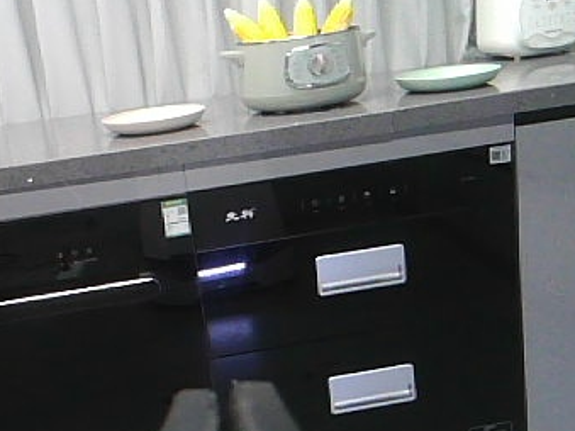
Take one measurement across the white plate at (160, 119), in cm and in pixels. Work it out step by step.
Real size ~ 18.3 cm
Edges: (102, 126), (202, 115)
Size in pixels = sqrt((202 - 102)**2 + (126 - 115)**2) = 101 px
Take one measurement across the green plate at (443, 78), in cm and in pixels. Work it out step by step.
Real size ~ 18.2 cm
Edges: (398, 83), (499, 72)
Size in pixels = sqrt((499 - 398)**2 + (83 - 72)**2) = 102 px
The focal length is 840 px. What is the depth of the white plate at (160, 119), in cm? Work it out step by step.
Depth = focal length * real size / size in pixels = 840 * 18.3 / 101 = 152.2 cm
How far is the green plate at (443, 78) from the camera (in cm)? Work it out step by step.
Depth = focal length * real size / size in pixels = 840 * 18.2 / 102 = 149.9 cm
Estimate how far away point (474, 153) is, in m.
1.500
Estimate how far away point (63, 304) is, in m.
1.457
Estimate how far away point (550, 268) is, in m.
1.574
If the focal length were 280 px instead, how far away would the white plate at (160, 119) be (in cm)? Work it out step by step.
Depth = focal length * real size / size in pixels = 280 * 18.3 / 101 = 50.7 cm
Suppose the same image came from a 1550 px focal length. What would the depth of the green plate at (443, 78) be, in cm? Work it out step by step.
Depth = focal length * real size / size in pixels = 1550 * 18.2 / 102 = 276.6 cm
